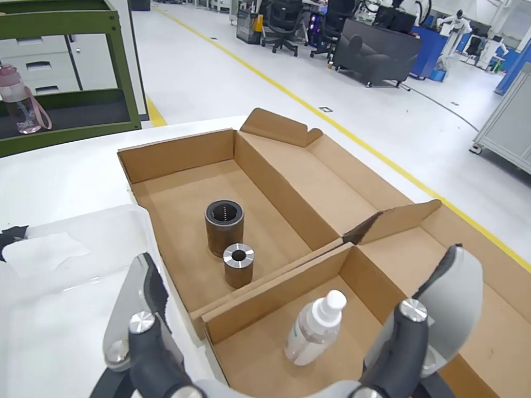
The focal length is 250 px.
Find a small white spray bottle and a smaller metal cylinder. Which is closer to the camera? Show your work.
Small white spray bottle: pixel (314, 333), depth ≈ 21.1 cm
Smaller metal cylinder: pixel (238, 265), depth ≈ 29.8 cm
Compare the depths: 21.1 < 29.8
Answer: small white spray bottle
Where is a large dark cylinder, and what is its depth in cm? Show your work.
Location: (223, 228)
Edges: (206, 229), (243, 229)
Apparent size = 243 - 206 = 37 px
Actual size ≈ 4.7 cm
Depth = focal length · actual size / apparent size = 250 · 4.7 / 37 = 31.8 cm
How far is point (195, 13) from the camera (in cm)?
462.1
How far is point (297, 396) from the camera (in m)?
0.260
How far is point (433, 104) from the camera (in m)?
3.055
